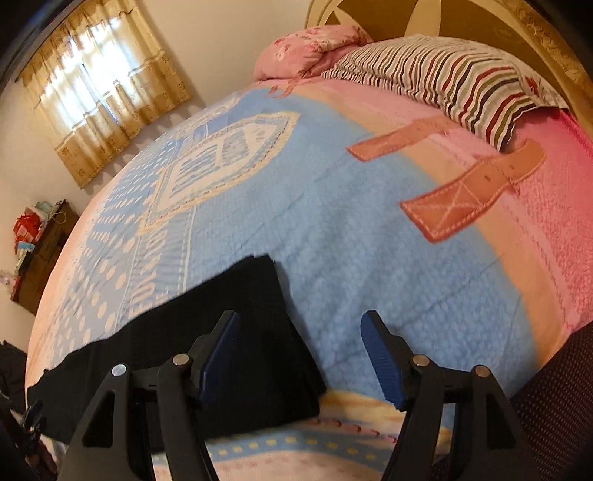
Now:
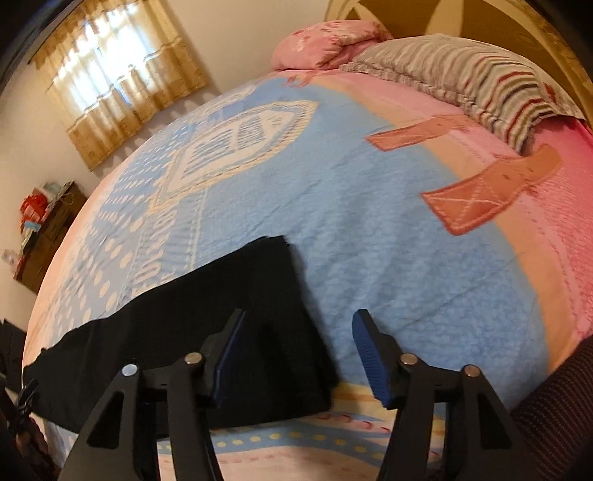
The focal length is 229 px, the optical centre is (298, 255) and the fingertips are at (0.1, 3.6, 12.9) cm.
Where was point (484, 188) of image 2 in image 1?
[464, 192]
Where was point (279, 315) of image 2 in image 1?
[267, 331]
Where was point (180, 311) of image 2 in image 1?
[176, 331]
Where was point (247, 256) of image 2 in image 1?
[236, 275]
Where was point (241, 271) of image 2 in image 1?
[230, 291]
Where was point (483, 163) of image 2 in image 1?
[463, 166]
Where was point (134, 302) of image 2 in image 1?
[132, 322]
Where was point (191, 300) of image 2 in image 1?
[185, 320]
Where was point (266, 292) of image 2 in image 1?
[254, 310]
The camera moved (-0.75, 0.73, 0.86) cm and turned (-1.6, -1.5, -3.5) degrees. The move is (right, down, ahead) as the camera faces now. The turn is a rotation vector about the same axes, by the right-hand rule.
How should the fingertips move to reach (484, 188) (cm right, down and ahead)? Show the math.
Match in image 1: (464, 192)
Lens distortion: too large to triangulate
Depth by eye ≈ 14.4 cm
Right of the camera ≈ 16.3 cm
Down from the camera ≈ -5.8 cm
From the fingertips = (right, down, depth) - fingertips = (16.3, -5.8, 14.4) - (0.1, 3.6, 12.9) = (16.2, -9.4, 1.5) cm
Is that point where the fingertips would close? no
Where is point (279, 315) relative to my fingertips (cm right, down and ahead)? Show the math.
Match in image 1: (267, 331)
Lens distortion: too large to triangulate
Depth by eye ≈ 13.3 cm
Right of the camera = (x - centre x) × depth / focal length = (279 - 298) × 13.3 / 229 = -1.1 cm
Down from the camera = (y - centre y) × depth / focal length = (315 - 255) × 13.3 / 229 = 3.5 cm
From the fingertips = (right, down, depth) - fingertips = (-1.1, 3.5, 13.3) - (0.1, 3.6, 12.9) = (-1.2, -0.1, 0.4) cm
Is that point where the fingertips would close? yes
